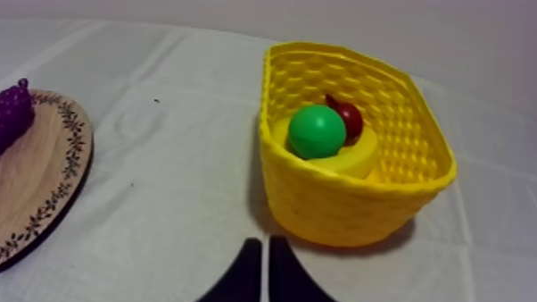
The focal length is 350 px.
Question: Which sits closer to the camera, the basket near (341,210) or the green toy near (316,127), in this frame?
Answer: Pretty sure it's the basket.

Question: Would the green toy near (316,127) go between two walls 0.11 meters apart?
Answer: yes

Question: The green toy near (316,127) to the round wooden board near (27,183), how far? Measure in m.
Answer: Approximately 0.323 meters.

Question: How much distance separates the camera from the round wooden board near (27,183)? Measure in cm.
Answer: 30.4 centimeters.

